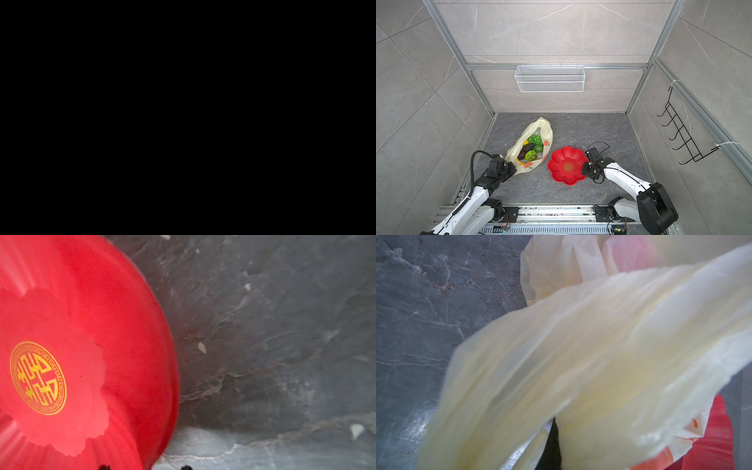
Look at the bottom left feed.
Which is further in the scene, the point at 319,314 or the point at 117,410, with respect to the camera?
the point at 117,410

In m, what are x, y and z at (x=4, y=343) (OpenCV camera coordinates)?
(-0.148, -0.008, 0.123)

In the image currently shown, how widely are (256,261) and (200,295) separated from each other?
0.026 meters

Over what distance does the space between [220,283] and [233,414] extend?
0.067 m

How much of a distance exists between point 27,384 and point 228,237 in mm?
170

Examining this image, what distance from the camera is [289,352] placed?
10.2 cm

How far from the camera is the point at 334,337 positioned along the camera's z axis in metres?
0.098

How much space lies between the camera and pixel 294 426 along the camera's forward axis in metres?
0.110

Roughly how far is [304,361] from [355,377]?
20mm

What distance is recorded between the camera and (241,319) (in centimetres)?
10.1

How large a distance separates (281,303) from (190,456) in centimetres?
9.8

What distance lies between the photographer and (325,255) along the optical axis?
0.092 m

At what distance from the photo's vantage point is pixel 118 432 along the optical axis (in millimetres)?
123

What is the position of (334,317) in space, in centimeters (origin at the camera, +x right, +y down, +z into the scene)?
(5.9, -1.3, 9.7)

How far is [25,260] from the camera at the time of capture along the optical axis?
101mm

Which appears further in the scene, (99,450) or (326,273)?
(99,450)

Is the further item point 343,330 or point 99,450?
point 99,450

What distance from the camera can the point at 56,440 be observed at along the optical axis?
5.53 inches

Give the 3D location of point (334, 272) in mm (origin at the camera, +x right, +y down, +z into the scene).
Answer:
(56, -29, 93)

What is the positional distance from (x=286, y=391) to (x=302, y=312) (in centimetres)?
3.6

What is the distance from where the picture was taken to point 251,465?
0.391 feet
